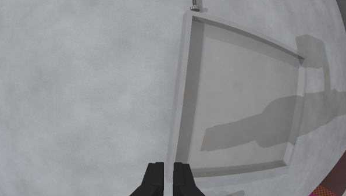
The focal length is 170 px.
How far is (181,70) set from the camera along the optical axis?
0.139 meters

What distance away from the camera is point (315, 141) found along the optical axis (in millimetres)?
221

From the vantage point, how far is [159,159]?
0.512 ft

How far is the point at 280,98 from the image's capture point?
182 millimetres

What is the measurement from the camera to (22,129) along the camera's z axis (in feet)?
0.395

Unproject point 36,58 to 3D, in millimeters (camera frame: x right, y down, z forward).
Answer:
(-132, -41, 120)

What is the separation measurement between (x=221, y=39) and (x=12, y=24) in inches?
8.94

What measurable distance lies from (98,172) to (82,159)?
21mm

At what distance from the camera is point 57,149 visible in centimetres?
13.2

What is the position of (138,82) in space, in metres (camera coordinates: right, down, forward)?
(-0.030, -0.014, 0.146)

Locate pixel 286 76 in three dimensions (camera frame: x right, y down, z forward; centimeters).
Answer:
(14.9, -3.0, 18.2)

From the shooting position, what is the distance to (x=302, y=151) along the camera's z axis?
0.697 ft

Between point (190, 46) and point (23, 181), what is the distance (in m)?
0.243

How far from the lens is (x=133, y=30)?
14.0 centimetres

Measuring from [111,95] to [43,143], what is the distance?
0.294 ft

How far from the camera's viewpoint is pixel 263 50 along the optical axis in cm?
17.0

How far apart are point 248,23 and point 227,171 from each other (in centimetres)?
17.1
